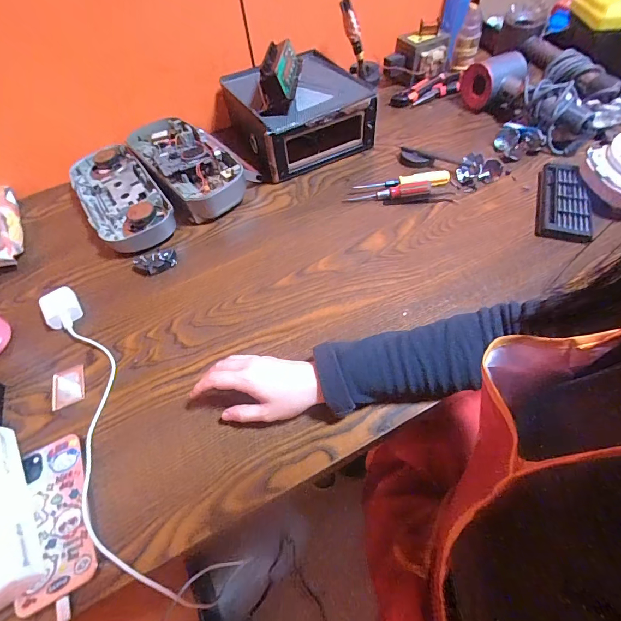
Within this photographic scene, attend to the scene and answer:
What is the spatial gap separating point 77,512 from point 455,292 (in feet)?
1.601

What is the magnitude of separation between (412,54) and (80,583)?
0.933 metres

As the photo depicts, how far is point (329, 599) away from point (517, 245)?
94.2cm

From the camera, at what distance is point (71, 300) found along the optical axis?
49.1 cm

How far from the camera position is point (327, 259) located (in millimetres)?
521

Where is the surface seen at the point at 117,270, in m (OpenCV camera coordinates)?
(-0.296, -0.062, 0.540)

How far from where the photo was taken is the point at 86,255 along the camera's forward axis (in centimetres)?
56.4

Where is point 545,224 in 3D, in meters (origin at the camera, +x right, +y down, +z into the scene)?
(0.335, -0.122, 0.501)

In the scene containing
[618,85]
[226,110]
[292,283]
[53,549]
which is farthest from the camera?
[226,110]

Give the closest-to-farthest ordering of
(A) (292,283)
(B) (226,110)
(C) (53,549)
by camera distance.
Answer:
(C) (53,549), (A) (292,283), (B) (226,110)

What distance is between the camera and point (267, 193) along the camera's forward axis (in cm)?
61.5

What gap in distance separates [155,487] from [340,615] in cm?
79.5

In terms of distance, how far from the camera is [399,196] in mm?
563

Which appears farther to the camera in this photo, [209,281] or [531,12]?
[531,12]

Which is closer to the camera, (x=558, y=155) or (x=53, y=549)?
(x=53, y=549)

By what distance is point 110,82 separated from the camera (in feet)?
2.891

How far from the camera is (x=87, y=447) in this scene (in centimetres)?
38.3

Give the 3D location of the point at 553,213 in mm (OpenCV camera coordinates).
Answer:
(351, -141, 509)

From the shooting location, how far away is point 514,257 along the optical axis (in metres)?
0.483

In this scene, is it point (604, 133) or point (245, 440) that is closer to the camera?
point (245, 440)

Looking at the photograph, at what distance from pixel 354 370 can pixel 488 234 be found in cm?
31.0

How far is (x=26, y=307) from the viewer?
1.659 feet

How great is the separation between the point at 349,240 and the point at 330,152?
0.201 meters
